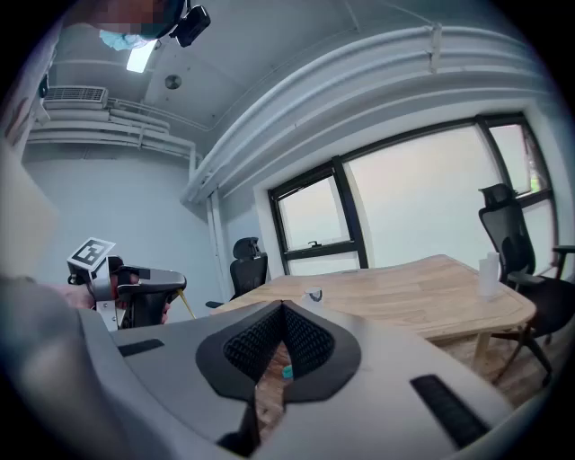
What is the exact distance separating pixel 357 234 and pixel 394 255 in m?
0.414

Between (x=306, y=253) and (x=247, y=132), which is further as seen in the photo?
(x=306, y=253)

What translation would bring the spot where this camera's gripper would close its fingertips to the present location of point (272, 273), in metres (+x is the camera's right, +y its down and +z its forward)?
(-0.154, 0.410, 1.338)

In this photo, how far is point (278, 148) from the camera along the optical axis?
128.9 cm

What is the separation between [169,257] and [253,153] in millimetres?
1634

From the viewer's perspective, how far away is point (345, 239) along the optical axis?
129.6cm

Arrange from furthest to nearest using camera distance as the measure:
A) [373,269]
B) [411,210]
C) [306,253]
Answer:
[306,253]
[411,210]
[373,269]

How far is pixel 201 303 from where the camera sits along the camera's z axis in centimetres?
156.9

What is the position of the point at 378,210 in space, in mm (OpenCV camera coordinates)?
(842, -191, 1110)

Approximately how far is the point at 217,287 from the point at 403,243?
2.354 metres

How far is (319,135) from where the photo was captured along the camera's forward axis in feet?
3.434

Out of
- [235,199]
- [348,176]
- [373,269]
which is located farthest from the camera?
[235,199]

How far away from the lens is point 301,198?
1.548 metres

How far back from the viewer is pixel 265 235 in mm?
1498

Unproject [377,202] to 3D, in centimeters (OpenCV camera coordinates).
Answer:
(83.6, -26.7, 110.9)

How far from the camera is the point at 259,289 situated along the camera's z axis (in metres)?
0.985

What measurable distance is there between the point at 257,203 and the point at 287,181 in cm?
45.7

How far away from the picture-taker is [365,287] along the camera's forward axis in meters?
0.621

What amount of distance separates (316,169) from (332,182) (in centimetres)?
22.8

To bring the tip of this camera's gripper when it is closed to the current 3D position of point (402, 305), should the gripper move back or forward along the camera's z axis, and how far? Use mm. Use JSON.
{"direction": "forward", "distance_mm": 255}

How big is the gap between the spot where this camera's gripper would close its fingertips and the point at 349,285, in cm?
74.2

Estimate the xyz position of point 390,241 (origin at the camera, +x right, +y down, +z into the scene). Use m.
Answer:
(0.936, 0.090, 1.063)

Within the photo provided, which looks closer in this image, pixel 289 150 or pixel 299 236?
pixel 289 150

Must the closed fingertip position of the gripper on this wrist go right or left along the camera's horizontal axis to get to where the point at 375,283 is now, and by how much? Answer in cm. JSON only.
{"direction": "right", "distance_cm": 47.5}

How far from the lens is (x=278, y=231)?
1.667 metres

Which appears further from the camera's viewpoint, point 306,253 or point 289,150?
point 306,253

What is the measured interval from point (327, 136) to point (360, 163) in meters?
0.433
